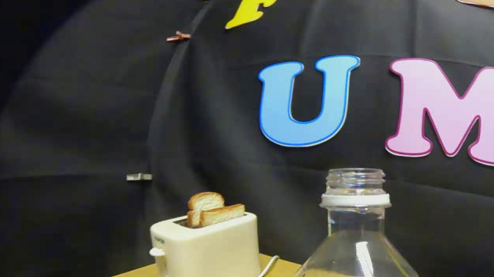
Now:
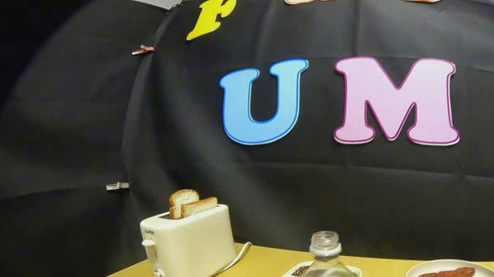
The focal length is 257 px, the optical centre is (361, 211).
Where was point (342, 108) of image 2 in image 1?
[396, 114]
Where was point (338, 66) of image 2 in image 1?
[394, 66]
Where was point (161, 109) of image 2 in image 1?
[194, 100]
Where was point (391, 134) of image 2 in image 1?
[450, 150]
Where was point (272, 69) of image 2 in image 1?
[318, 64]
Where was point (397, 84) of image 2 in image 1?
[460, 93]
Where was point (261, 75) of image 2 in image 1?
[305, 70]
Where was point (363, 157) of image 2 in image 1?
[416, 173]
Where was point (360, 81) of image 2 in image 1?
[418, 86]
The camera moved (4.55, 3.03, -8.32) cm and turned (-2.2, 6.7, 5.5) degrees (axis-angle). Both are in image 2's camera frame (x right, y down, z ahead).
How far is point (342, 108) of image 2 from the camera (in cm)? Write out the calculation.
Match in image 1: (396, 114)
Lens distortion: too large to triangulate
Depth ≈ 65.1 cm
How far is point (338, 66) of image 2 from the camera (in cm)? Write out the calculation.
Match in image 1: (394, 66)
Lens distortion: too large to triangulate
Depth ≈ 62.0 cm
